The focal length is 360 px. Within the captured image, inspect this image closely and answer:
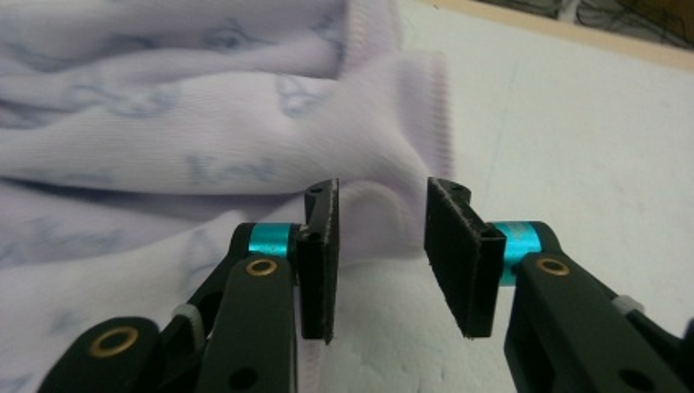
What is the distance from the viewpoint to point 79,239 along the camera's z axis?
11.1 centimetres

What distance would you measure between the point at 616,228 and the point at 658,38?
2008 millimetres

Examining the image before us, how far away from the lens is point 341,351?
12.5 cm

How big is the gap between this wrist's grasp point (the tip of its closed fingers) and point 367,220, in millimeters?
4

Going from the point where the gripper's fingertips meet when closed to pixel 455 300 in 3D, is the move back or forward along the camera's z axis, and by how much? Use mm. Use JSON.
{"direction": "back", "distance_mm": 31}

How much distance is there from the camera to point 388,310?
13.4 centimetres

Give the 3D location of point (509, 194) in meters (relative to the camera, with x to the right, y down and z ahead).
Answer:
(0.079, -0.001, 0.171)

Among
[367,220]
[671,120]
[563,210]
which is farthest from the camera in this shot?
[671,120]

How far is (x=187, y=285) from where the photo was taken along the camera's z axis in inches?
3.89

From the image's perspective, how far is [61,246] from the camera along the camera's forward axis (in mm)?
109

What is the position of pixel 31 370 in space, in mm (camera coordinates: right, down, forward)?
(-83, 46, 93)

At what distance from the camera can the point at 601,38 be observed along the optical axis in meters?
0.301

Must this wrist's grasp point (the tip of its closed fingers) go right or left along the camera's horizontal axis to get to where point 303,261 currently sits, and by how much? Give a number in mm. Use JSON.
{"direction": "left", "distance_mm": 18}

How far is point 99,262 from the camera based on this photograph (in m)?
0.102

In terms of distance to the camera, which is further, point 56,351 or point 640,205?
point 640,205

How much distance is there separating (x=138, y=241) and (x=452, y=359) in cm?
11.3

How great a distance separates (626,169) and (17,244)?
0.263 meters

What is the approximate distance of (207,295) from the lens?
65mm

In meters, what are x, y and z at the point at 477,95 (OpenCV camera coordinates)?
(0.079, -0.061, 0.216)

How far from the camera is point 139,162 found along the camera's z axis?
11.8 cm

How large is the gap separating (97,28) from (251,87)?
0.082m

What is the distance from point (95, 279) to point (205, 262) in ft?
0.100

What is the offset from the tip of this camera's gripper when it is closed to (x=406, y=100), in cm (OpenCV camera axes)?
(1.2, -3.9, 0.9)

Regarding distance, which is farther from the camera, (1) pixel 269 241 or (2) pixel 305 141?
(2) pixel 305 141

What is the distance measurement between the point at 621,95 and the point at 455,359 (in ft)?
0.682

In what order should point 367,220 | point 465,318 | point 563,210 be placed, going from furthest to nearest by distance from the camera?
point 563,210 > point 367,220 > point 465,318

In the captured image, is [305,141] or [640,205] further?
[640,205]
